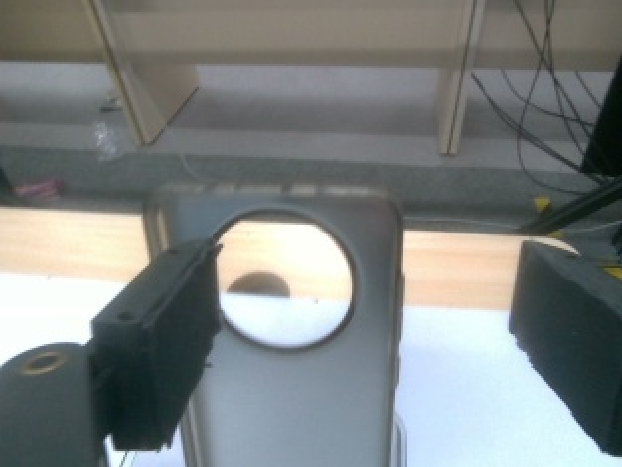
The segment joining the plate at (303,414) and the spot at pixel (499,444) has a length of 12 centimeters.
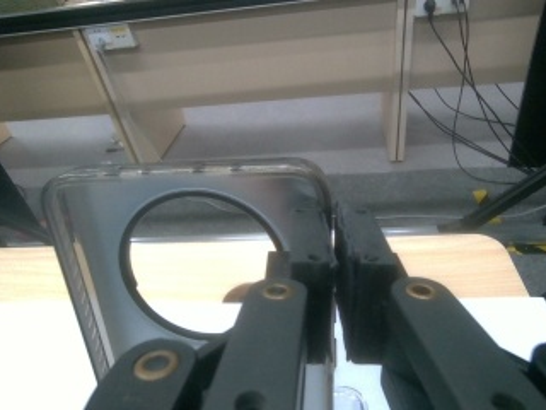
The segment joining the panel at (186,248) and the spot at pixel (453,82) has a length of 131 centimeters.
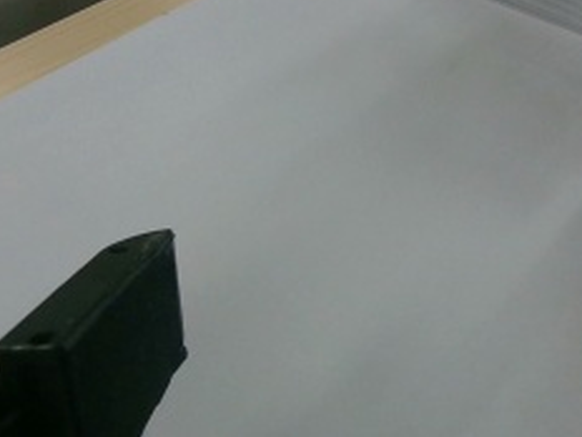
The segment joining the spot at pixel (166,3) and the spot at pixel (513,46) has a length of 28 centimeters.
